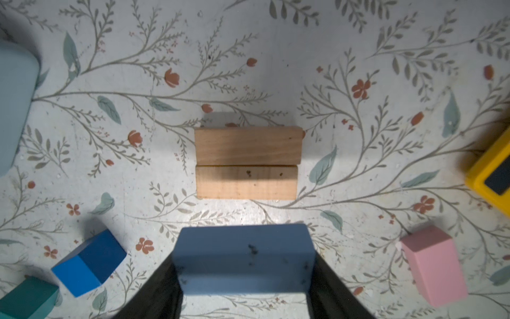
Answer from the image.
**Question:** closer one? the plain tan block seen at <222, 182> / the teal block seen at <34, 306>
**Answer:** The plain tan block

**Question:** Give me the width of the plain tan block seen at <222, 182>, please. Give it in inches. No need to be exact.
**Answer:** Roughly 1 in

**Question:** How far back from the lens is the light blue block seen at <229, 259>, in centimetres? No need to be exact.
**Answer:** Roughly 8 cm

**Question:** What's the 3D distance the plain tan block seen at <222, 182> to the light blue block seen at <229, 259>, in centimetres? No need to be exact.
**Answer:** Roughly 6 cm

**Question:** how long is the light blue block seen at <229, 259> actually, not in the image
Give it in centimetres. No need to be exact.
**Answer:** Roughly 6 cm

